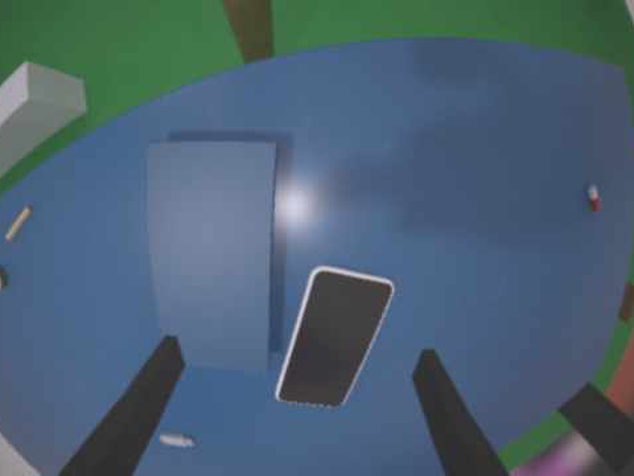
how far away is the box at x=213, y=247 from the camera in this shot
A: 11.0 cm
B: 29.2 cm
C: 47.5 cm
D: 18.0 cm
D

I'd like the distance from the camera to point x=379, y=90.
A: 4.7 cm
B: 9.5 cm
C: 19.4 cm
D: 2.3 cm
C

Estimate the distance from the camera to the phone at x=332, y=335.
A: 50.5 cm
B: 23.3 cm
B

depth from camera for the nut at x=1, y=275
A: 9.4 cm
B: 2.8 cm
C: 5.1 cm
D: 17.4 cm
D

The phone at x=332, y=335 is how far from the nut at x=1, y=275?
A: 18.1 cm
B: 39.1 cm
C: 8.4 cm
B

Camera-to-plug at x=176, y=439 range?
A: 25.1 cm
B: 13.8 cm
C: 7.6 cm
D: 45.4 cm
A

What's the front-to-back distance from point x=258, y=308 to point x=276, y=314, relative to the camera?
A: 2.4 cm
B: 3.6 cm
B

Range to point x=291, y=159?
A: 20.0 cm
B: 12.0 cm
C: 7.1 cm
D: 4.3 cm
A

